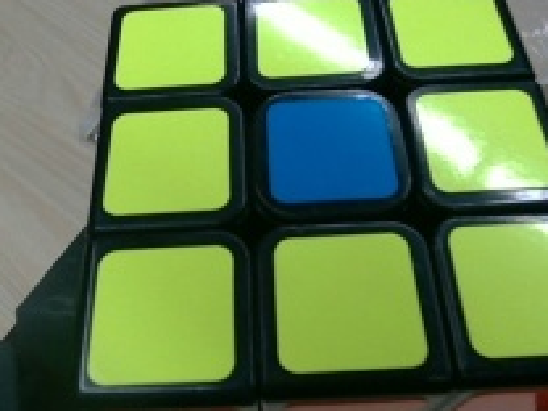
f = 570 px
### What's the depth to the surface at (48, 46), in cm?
roughly 39.4 cm

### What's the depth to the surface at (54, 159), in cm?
roughly 32.5 cm

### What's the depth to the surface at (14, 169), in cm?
roughly 32.0 cm

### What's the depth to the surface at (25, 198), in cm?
roughly 30.6 cm

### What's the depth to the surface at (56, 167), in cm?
roughly 32.1 cm

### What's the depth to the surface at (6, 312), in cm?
roughly 26.2 cm

